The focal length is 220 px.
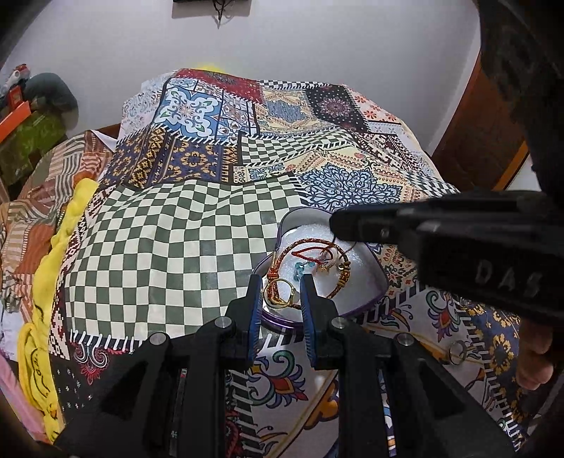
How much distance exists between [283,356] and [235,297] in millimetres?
60

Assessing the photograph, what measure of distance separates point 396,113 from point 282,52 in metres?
1.041

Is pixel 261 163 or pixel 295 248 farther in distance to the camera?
pixel 261 163

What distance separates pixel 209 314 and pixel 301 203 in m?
0.139

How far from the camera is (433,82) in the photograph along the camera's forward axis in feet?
3.790

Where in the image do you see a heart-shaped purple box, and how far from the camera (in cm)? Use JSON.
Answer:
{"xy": [382, 282], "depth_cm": 14.5}

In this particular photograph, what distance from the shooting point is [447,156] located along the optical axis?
151.2 cm

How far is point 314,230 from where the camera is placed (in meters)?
0.178

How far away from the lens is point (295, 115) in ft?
1.693

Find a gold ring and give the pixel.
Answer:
(280, 299)

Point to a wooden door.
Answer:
(494, 134)

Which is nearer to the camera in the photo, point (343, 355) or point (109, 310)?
point (343, 355)

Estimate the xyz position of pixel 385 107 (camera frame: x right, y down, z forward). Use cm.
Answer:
(79.6, -92.5, 136.1)

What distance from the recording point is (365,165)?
11.17 inches

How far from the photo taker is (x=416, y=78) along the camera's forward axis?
1142mm

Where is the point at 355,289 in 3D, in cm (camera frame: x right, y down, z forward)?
(5.4, 4.6, 14.9)

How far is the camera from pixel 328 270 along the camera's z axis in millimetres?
160

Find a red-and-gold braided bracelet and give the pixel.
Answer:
(310,243)

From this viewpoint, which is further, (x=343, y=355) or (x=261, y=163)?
(x=261, y=163)

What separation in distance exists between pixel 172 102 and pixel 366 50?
52.80 inches

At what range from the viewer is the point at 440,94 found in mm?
1253

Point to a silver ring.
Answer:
(457, 351)
